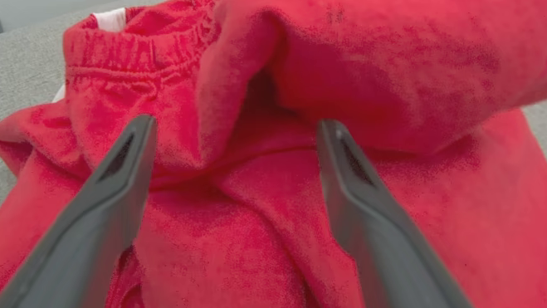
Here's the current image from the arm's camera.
If you measured straight from the spot at (23,203) to the spot at (18,82) with a ruler, what would you get? [inches] Roughly is fine. Tell me briefly. About 6 in apart.
the spot at (40,41) further from lens than the spot at (23,203)
Reply YES or NO. YES
4.5 in: is the spot at (18,82) farther than that from the camera? Reply YES or NO. YES
Find the depth of the spot at (112,112). [inches] Roughly is fine. Tell me briefly. Depth: 6 in.
Where along the depth axis is the spot at (68,145), counting from the camera? [inches] Roughly is fine. Tell me briefly. Somewhere near 6 in.
Need the closer of the spot at (10,237) and the spot at (43,87) to the camera. Answer in a sentence. I'd say the spot at (10,237).
